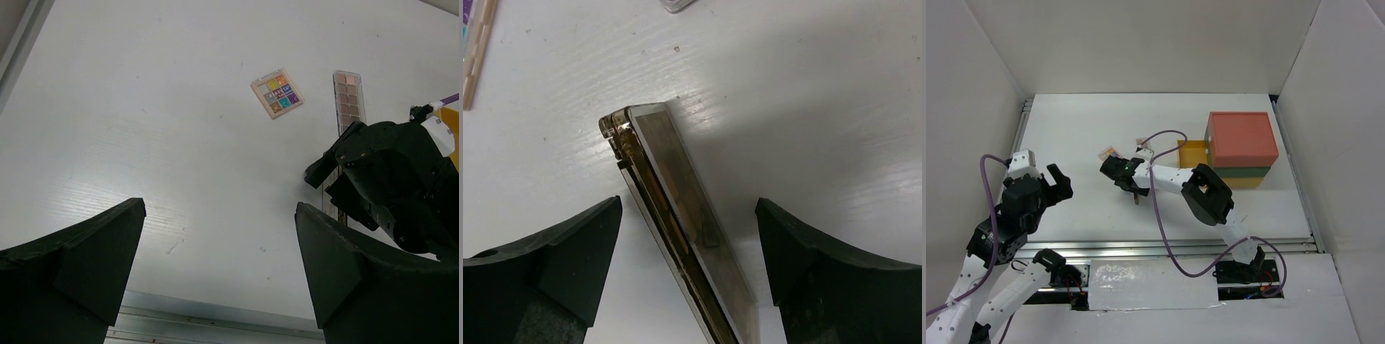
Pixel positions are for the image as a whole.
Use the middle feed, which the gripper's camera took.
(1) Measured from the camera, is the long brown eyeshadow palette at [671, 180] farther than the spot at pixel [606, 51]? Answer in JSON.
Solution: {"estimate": false}
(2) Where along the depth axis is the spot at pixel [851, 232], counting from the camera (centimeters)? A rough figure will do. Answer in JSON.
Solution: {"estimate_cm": 15}
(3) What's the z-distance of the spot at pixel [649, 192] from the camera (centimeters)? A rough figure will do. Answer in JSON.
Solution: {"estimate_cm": 10}
